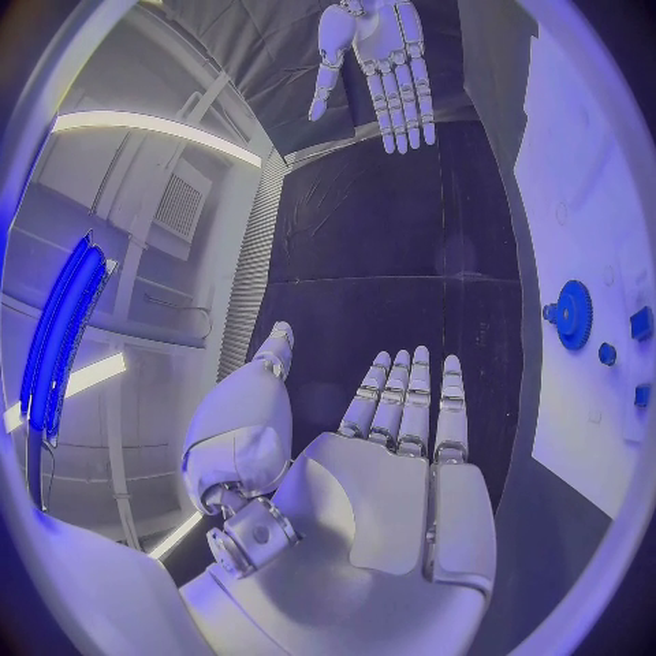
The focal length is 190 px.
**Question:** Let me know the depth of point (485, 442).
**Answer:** roughly 50.2 cm

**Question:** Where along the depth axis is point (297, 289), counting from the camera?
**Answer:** roughly 101.0 cm

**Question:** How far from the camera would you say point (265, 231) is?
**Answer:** roughly 126.9 cm

